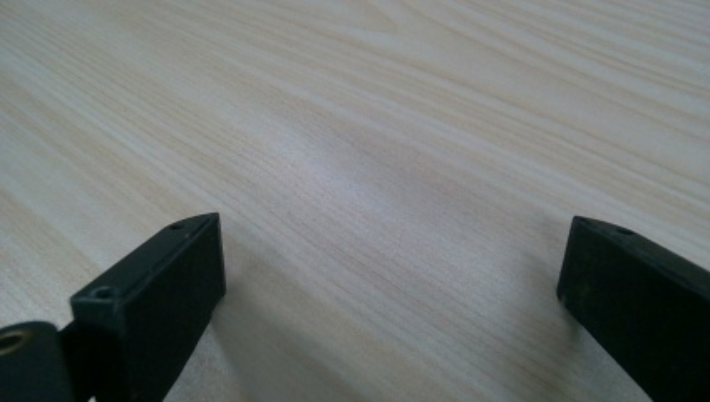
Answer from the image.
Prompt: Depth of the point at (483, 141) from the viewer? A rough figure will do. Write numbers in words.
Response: One hundred twenty-two millimetres.

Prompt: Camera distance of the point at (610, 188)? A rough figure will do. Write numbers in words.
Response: One hundred thirteen millimetres.

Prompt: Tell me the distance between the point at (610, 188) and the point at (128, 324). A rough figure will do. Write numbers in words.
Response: One hundred thirty millimetres.

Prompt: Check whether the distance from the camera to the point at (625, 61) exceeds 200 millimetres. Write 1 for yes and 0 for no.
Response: 0

